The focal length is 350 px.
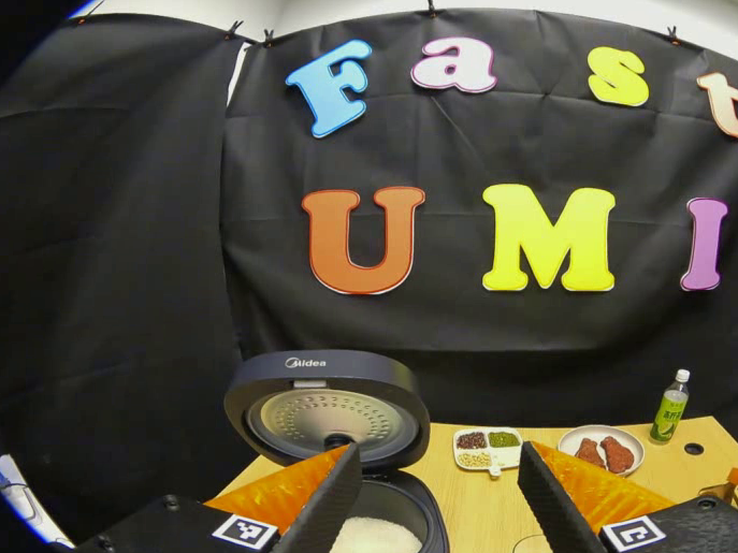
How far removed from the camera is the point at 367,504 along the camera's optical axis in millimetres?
386

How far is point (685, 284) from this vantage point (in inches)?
22.23

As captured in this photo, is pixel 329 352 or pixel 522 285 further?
pixel 522 285

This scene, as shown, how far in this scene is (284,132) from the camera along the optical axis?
865 mm

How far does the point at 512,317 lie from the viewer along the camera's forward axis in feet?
2.48

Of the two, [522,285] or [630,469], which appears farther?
[522,285]

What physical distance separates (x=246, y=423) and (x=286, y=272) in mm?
616

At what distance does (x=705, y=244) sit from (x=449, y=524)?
0.90m

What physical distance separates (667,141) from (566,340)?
2.163 feet

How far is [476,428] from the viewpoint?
63.5cm

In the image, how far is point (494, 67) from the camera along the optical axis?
68.3 centimetres

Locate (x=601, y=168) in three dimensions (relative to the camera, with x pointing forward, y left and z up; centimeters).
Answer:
(64.7, -53.3, 31.6)

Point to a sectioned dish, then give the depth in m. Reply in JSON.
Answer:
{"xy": [489, 447], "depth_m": 0.561}

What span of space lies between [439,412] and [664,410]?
1.820 feet

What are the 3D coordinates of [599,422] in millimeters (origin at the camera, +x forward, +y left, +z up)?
(690, -605, -453)

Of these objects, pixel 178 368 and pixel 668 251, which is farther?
pixel 178 368

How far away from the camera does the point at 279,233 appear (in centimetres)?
89.7

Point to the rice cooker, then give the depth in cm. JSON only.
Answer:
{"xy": [375, 544], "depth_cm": 32.8}

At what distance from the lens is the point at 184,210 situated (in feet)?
2.56
